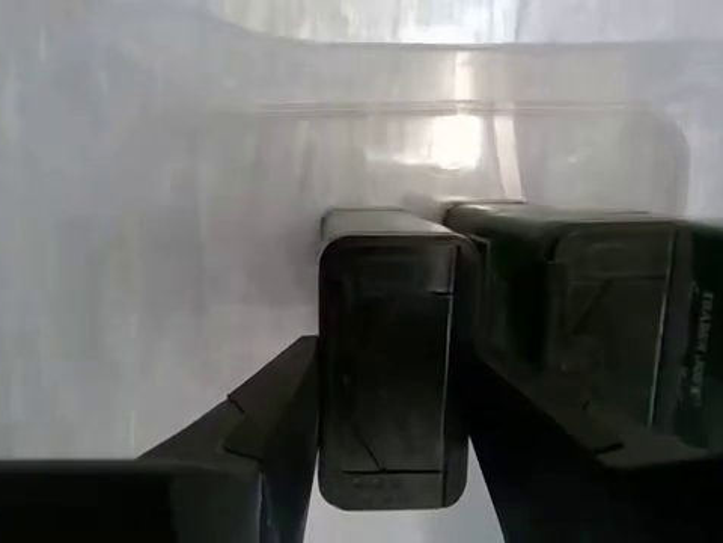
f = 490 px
Which of the upright black tin at (393, 355) and point (134, 44) is at the front, depth-wise?
The upright black tin at (393, 355).

Which of point (371, 506) and point (283, 53) is at the front, depth-wise?
Point (371, 506).

Which of point (439, 150) and point (704, 290) is at the front, depth-wise?
Point (704, 290).

Which of point (573, 317) and point (71, 305) is at the front, depth-wise?
Point (573, 317).

Compute the norm of the vector from point (134, 44) to the upright black tin at (393, 355).
Around 131 mm.

How far off is point (573, 317) from point (439, 150)?
Around 80 mm.

